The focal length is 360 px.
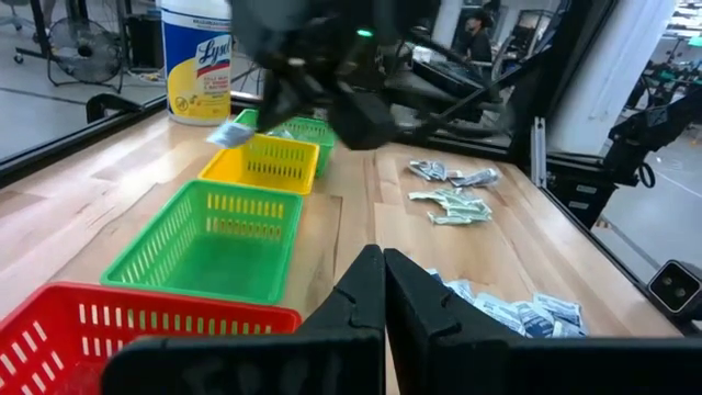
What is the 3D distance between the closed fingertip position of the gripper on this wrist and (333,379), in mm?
74

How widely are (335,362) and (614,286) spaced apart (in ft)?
1.78

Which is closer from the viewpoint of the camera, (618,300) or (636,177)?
(618,300)

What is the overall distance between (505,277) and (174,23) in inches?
24.03

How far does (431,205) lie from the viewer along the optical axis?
0.56m

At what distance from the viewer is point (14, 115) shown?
2473 mm

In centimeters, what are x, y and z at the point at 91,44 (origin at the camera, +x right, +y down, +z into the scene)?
(-235.7, -140.5, 315.2)

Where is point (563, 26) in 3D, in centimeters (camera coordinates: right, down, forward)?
(40.6, -33.7, 68.1)

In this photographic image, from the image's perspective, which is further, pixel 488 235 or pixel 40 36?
pixel 40 36

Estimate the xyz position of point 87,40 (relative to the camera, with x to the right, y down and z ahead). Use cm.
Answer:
(-238.5, -143.7, 313.7)

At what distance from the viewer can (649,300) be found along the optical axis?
438 mm

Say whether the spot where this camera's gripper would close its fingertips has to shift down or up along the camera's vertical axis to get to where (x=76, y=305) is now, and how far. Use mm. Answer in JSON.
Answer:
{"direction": "down", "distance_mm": 48}

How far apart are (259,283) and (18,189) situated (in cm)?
32.2

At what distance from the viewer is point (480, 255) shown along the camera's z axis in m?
0.46

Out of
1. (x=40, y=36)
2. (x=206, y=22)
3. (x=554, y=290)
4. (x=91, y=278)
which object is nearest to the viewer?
(x=91, y=278)

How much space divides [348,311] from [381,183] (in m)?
0.52

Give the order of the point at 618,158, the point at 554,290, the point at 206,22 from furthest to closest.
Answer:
1. the point at 618,158
2. the point at 206,22
3. the point at 554,290

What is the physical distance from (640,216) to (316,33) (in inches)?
106.92

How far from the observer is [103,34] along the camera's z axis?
317.6 centimetres

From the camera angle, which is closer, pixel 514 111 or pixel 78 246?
pixel 78 246

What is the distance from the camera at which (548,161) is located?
0.77m

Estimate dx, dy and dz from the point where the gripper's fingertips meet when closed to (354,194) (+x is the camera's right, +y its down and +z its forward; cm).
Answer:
(-0.9, -2.8, 43.0)

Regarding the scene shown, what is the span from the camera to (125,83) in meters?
3.30

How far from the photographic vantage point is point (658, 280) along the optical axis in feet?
1.42

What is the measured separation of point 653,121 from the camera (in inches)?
28.21

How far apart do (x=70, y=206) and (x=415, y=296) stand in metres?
0.47

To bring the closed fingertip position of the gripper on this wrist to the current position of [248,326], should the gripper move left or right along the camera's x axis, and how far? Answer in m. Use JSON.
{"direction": "left", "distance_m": 0.079}
